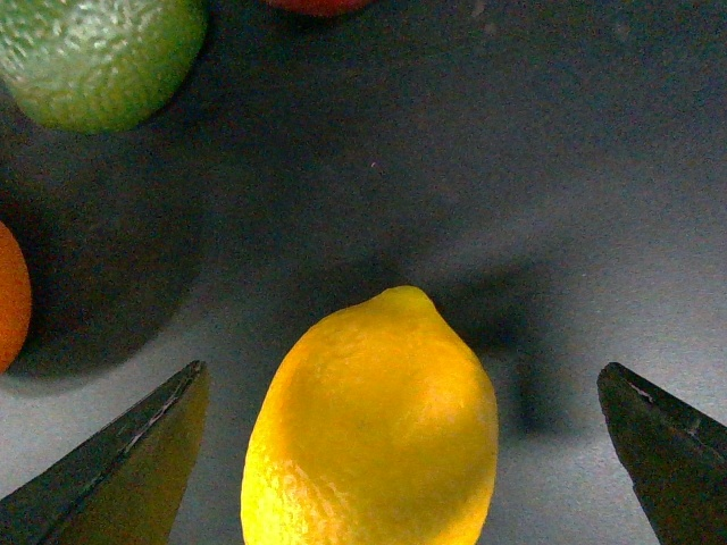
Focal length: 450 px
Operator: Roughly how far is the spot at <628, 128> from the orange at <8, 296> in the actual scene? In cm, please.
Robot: 22.5
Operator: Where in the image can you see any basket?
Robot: No basket in view
